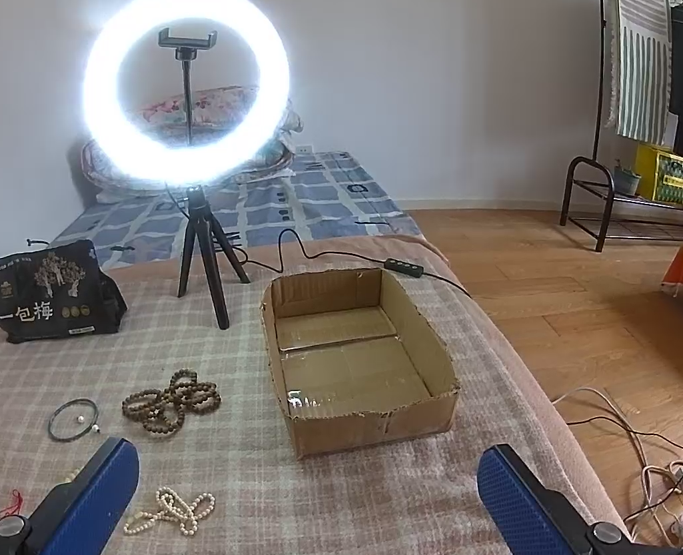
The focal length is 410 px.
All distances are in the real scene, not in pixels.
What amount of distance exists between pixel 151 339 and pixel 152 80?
1437 mm

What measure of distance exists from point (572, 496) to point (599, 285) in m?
1.326

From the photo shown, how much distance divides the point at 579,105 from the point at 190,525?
2415 millimetres

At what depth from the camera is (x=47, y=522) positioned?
5.5 centimetres

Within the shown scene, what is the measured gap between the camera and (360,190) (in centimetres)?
123.8

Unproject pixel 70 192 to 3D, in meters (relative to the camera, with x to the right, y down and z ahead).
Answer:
(-0.898, -0.314, 1.145)

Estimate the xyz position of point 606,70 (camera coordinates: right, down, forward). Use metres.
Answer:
(1.238, -0.987, 1.437)

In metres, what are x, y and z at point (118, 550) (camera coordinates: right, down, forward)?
(-0.191, 0.235, 0.259)

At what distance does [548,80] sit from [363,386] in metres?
2.052

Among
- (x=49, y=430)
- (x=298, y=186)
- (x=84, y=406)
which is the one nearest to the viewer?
(x=49, y=430)

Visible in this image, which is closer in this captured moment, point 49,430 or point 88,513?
point 88,513

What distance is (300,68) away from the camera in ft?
5.352

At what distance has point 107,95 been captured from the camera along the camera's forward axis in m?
0.419

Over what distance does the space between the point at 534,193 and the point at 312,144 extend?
122.0cm

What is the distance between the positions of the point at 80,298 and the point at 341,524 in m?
0.489

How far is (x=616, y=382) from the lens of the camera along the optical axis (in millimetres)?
906

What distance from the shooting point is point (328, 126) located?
1783 mm

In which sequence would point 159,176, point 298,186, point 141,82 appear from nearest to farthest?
point 159,176, point 298,186, point 141,82

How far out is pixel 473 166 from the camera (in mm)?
1970

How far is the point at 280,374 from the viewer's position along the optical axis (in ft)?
1.425

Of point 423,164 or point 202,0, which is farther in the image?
point 423,164

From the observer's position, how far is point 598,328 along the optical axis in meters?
1.121
